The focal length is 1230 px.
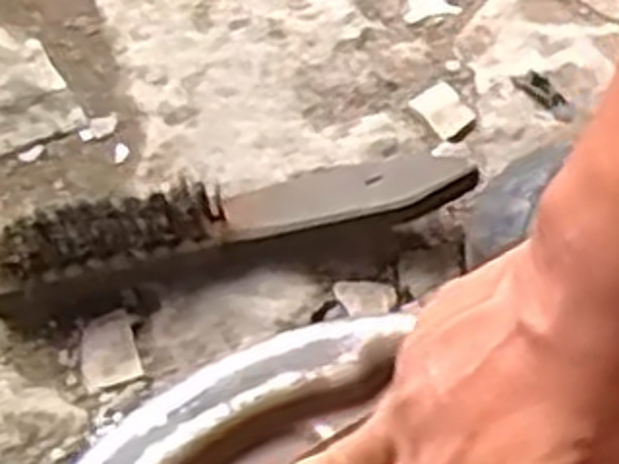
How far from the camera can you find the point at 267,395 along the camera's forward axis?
0.448 metres

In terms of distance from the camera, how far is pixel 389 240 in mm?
589

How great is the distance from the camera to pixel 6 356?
22.29 inches

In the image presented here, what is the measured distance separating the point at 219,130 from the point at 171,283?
0.089 meters

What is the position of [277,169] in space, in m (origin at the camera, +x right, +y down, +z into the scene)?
(-0.016, -0.031, 0.609)

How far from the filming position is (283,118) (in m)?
0.621

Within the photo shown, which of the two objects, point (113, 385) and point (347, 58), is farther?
point (347, 58)

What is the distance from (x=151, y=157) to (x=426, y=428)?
11.37 inches

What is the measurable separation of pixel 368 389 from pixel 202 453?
65 mm

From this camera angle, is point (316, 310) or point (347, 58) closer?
point (316, 310)

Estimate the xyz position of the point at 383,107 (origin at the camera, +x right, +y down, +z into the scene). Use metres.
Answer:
(0.038, -0.064, 0.637)

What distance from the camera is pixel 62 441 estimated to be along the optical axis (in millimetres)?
546

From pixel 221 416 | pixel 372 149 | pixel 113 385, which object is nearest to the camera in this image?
pixel 221 416

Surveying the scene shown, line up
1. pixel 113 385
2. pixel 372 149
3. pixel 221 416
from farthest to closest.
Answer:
1. pixel 372 149
2. pixel 113 385
3. pixel 221 416

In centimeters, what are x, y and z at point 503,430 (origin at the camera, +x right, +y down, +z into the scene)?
(5.8, 5.9, 36.3)

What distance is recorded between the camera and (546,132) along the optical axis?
610 mm

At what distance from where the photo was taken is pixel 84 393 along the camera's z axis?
564 mm

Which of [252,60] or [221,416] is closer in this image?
[221,416]

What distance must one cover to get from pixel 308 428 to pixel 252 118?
0.716 ft

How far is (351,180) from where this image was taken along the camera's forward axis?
1.891 ft

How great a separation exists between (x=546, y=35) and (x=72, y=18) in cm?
25.7

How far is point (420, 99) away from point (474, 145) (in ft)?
0.134

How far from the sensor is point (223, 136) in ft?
2.038
